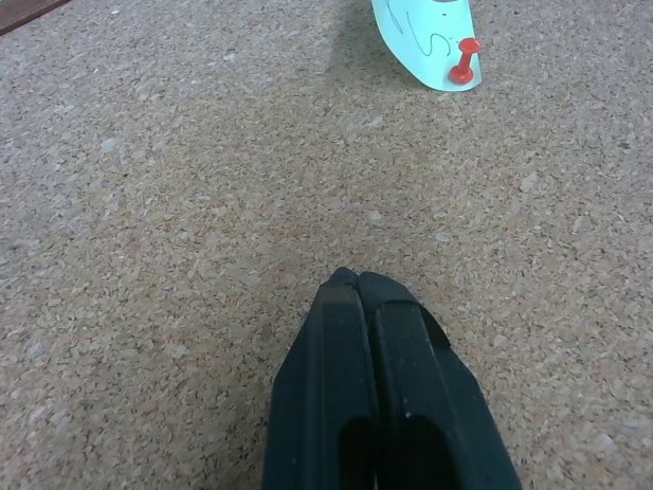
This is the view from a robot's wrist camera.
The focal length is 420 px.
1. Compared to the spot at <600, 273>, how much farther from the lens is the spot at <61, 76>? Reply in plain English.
With the spot at <600, 273> set to zero depth, the spot at <61, 76> sits at 0.042 m.
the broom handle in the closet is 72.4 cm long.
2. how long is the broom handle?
the broom handle is 72.4 cm long.
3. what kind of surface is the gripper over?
a speckled cork board
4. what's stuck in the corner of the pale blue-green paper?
a red pushpin is stuck in it.
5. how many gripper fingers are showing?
two
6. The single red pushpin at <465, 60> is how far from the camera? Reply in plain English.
The single red pushpin at <465, 60> lies at roughly 0.138 m from the camera.
